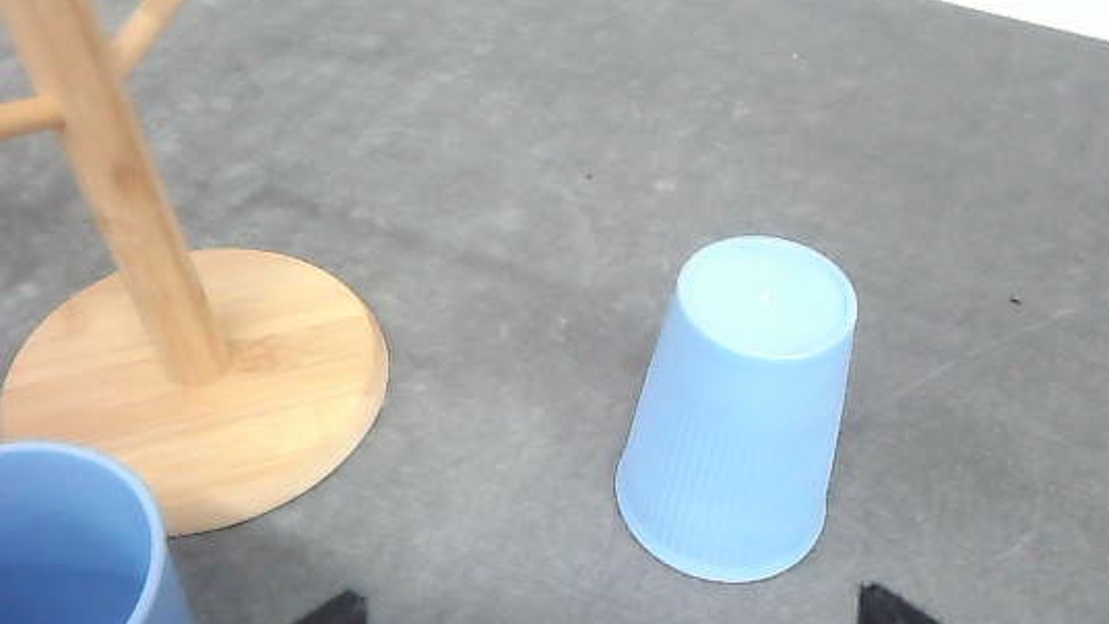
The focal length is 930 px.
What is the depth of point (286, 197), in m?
0.48
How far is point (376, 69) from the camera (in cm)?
55.7
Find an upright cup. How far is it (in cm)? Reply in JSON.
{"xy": [38, 608], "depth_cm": 27.2}
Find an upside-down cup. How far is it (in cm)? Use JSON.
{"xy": [740, 422], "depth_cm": 29.4}
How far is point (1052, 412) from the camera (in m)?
0.41
